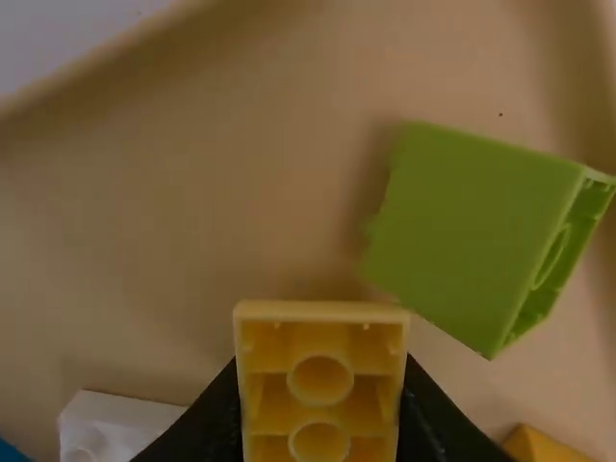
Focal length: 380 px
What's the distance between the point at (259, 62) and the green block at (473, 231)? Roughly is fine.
5 centimeters
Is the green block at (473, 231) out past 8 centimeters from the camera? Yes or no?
no
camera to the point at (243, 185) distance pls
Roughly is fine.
9 centimeters
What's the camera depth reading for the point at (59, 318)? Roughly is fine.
10 centimeters
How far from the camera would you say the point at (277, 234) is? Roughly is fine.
9 centimeters
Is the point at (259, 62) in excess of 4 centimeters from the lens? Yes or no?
yes
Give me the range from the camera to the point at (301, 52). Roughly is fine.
8 centimeters
